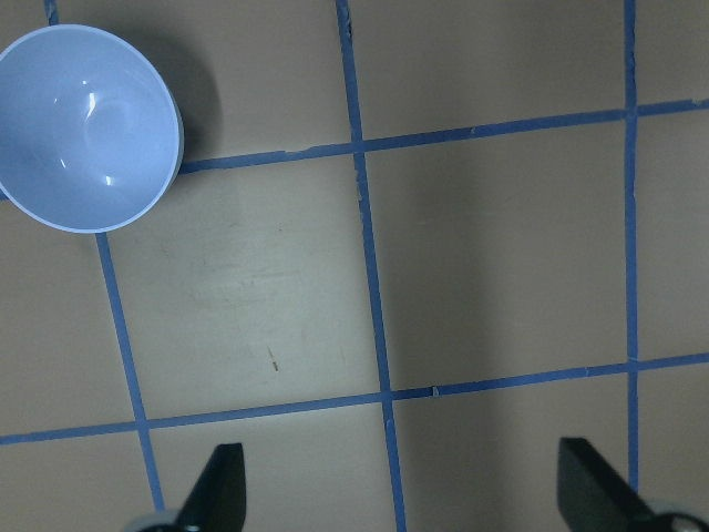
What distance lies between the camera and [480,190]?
18.12 inches

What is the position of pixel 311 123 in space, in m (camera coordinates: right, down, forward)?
(-0.040, -0.126, 0.447)

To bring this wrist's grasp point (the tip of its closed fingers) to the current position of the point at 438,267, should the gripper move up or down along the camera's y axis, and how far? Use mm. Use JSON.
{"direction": "up", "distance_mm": 58}

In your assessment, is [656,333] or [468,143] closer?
[468,143]

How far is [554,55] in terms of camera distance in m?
0.438

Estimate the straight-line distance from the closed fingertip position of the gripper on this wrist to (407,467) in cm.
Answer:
38.5

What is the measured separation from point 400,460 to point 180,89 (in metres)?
0.404

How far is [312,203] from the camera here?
0.461 metres

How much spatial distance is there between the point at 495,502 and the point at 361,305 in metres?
0.251

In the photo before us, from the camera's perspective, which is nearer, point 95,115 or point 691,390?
point 95,115

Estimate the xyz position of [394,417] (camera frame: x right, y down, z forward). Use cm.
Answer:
(3.7, 14.6, 50.4)

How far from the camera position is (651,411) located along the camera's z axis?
1.651 feet

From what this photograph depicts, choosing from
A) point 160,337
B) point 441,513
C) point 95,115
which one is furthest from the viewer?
point 441,513

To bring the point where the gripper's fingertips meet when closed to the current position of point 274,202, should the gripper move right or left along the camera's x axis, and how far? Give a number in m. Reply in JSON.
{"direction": "left", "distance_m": 0.087}

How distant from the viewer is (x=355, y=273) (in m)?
0.474

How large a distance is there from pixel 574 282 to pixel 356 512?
316 millimetres

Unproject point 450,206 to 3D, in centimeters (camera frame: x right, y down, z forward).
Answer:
(8.4, -5.5, 46.3)

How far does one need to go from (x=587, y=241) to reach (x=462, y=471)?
0.257 metres

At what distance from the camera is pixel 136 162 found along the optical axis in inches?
17.35

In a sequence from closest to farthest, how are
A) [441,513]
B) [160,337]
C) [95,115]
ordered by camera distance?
[95,115] → [160,337] → [441,513]

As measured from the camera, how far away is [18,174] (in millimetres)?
398

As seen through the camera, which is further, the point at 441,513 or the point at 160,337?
the point at 441,513

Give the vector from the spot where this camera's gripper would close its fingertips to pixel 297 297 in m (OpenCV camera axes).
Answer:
(-0.068, -0.030, 0.318)

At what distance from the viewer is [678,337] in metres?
0.487

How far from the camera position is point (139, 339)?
485mm

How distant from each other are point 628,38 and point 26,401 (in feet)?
2.103

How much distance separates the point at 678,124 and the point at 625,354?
0.702 feet
